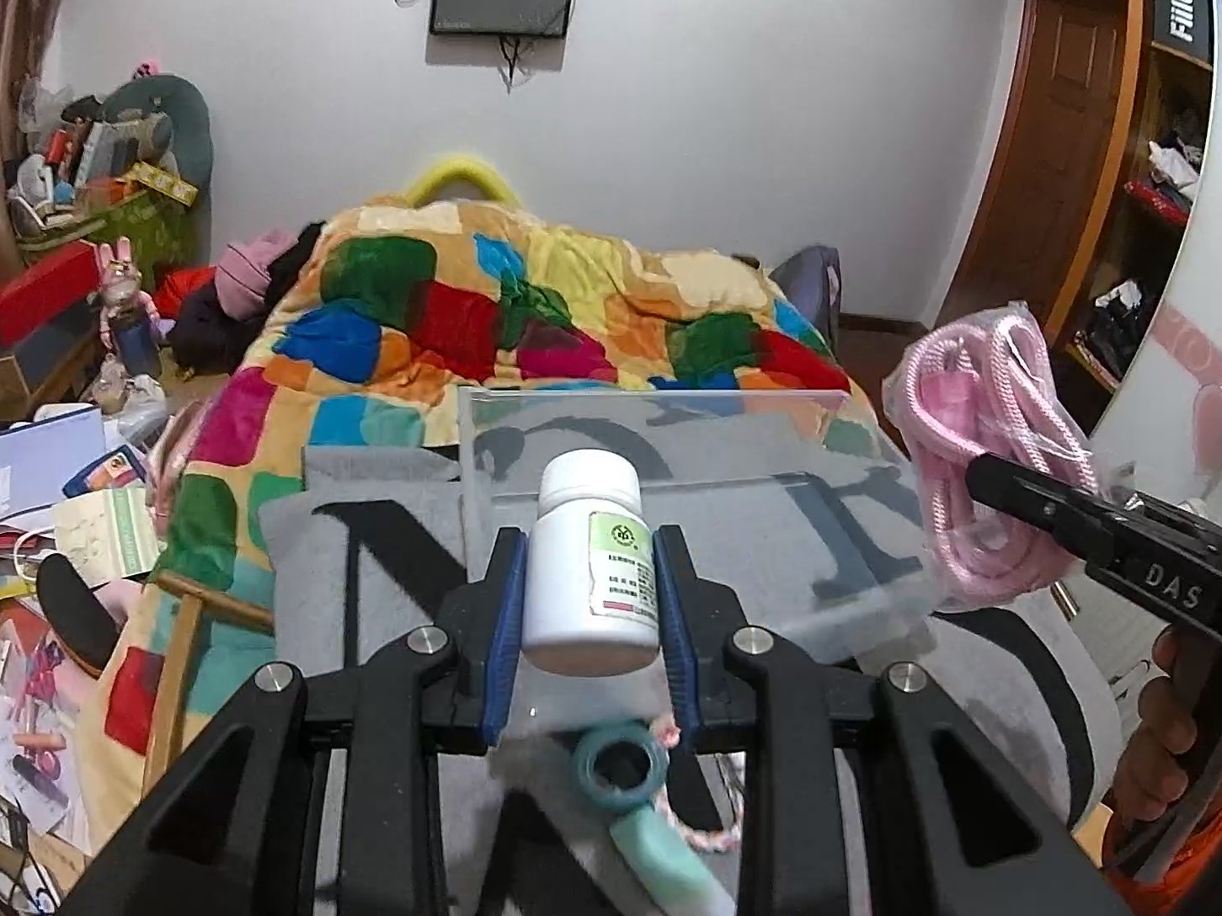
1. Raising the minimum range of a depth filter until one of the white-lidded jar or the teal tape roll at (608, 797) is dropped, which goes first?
the white-lidded jar
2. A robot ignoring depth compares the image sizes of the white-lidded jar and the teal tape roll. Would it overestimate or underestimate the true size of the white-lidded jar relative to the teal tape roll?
overestimate
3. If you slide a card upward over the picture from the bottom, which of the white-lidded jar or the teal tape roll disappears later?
the white-lidded jar
